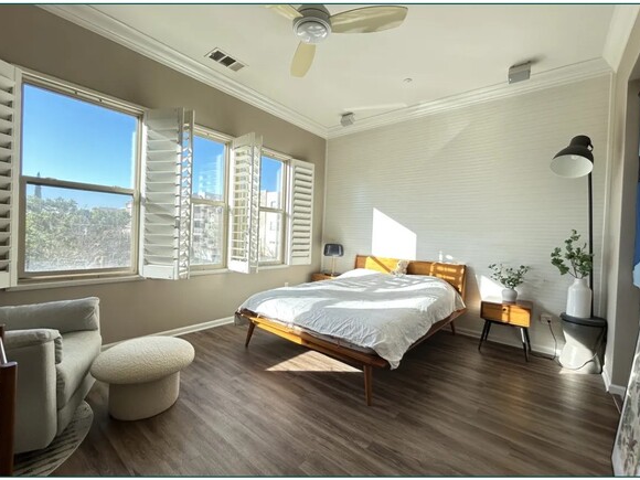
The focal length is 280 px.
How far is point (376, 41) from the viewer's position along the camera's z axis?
2.71 meters

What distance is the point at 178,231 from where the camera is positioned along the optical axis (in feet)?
9.66

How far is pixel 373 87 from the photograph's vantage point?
363cm

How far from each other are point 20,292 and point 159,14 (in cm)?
267

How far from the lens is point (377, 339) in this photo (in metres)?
2.10

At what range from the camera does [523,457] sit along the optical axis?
164 cm

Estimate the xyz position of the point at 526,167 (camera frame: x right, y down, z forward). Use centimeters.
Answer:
(244, -86, 337)

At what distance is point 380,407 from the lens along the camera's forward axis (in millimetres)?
2102

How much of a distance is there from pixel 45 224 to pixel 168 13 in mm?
2170

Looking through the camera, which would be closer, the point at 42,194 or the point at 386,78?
the point at 42,194

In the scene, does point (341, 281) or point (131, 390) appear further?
point (341, 281)

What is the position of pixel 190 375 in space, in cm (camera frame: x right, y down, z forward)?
(-113, 118, 245)

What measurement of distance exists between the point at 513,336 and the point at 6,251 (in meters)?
5.01

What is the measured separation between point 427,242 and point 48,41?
4.55 m

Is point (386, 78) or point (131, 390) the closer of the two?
point (131, 390)

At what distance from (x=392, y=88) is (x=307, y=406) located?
12.0ft

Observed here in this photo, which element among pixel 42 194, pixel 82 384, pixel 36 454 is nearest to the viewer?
pixel 36 454

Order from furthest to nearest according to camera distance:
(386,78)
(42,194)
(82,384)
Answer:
(386,78) > (42,194) > (82,384)

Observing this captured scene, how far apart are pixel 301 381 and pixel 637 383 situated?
82.2 inches

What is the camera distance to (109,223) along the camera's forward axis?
2898 mm

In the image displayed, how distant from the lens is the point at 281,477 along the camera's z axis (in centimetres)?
147

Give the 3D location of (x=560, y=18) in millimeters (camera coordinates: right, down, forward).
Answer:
(1991, -1841, 2373)

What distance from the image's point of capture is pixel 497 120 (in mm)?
3573
